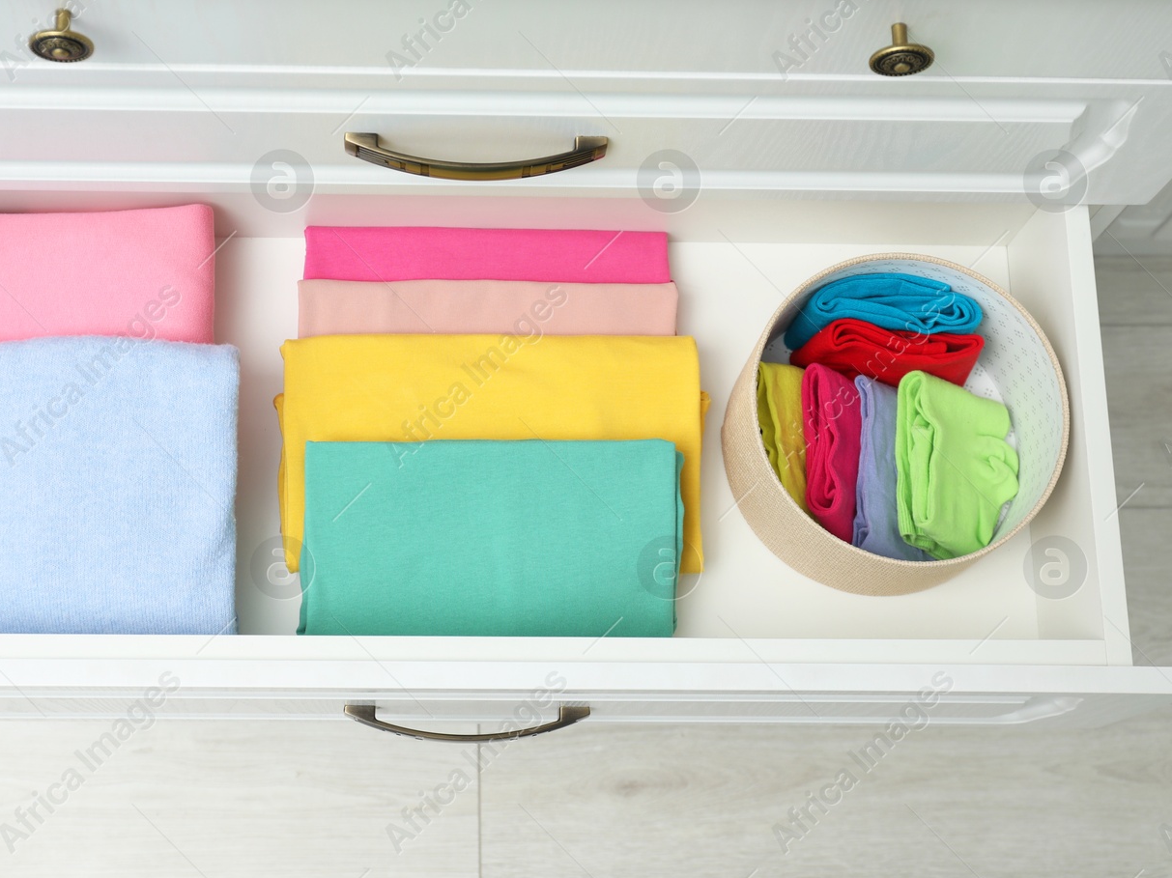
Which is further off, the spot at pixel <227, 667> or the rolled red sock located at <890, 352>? The rolled red sock located at <890, 352>
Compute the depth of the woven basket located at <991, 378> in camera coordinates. 85.7cm
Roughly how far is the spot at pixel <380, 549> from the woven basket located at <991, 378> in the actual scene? 37.4cm
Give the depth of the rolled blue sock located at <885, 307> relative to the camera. 83.1cm
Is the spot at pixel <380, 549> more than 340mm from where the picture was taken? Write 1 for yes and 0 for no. 1
